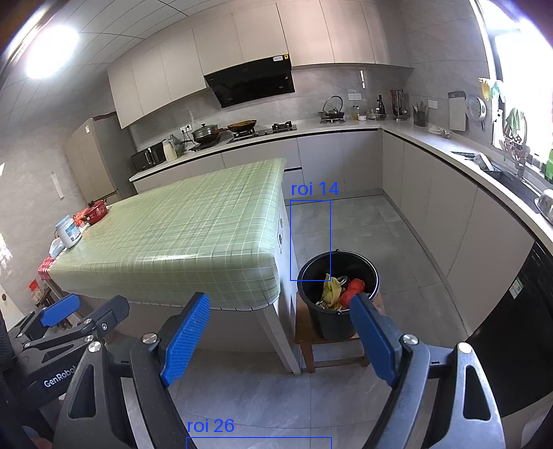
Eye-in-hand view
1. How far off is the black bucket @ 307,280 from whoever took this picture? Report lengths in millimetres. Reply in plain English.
It's roughly 661 mm from the lens.
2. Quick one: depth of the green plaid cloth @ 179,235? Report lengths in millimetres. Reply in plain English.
Maybe 566 mm.
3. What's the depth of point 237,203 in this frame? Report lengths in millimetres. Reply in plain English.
I'd estimate 652 mm.
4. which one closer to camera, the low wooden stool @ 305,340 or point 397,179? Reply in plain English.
Pretty sure it's the low wooden stool @ 305,340.
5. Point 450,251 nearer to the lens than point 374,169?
Yes
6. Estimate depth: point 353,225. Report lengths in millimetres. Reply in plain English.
Estimated at 1850 mm.
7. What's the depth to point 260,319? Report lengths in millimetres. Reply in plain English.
Roughly 628 mm from the viewpoint.
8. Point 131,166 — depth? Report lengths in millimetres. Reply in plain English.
Roughly 2340 mm.
